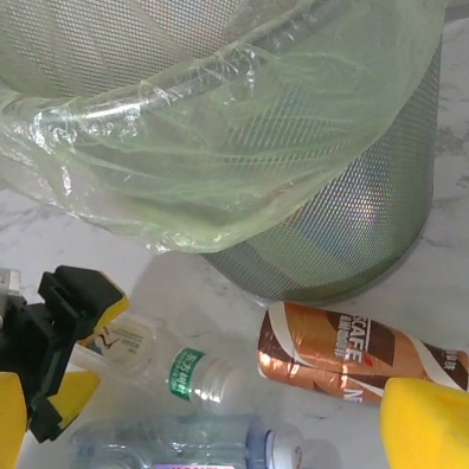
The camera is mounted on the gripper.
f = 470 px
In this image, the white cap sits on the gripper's right.
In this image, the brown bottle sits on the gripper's right.
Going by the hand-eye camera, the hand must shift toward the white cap down.
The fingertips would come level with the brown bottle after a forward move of 17.4 cm.
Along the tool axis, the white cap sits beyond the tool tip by 14.8 cm.
